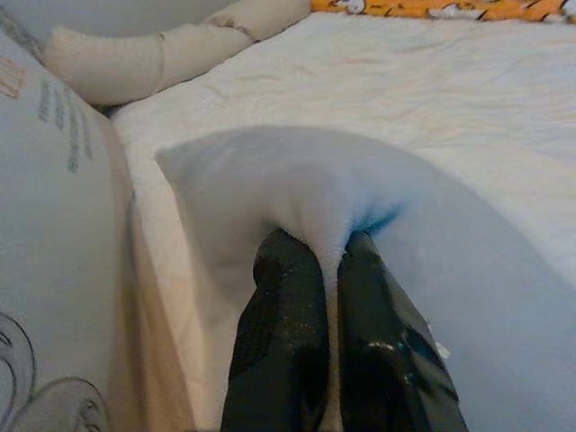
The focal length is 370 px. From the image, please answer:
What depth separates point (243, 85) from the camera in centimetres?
81.8

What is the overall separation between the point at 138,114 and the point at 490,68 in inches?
29.50

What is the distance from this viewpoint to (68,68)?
0.830 meters

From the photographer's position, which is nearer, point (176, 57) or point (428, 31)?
point (428, 31)

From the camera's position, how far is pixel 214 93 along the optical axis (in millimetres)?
829

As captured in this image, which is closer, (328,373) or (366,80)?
(328,373)

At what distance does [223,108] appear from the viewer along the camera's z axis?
0.756m

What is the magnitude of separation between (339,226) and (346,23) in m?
0.992

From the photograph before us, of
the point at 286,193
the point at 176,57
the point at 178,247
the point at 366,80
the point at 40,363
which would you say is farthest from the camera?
the point at 176,57

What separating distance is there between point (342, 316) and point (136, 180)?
63.2 centimetres

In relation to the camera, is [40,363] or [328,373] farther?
[40,363]

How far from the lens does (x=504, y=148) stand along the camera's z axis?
44.1cm

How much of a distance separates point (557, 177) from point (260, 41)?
33.67 inches

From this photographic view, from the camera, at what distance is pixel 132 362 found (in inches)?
11.77

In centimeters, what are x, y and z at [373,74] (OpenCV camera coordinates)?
(15.2, -27.0, 68.9)

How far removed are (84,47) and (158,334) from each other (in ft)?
2.587

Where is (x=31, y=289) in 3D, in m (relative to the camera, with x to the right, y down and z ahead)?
(-0.165, 0.046, 0.228)

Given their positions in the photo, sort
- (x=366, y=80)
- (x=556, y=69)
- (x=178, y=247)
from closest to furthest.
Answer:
(x=178, y=247)
(x=556, y=69)
(x=366, y=80)

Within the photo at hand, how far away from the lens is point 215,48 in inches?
37.70

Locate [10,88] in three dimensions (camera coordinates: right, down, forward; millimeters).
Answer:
(-329, -149, 420)

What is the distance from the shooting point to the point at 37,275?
0.789 ft

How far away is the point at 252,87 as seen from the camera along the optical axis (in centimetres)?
79.4

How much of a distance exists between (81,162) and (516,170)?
1.636 feet
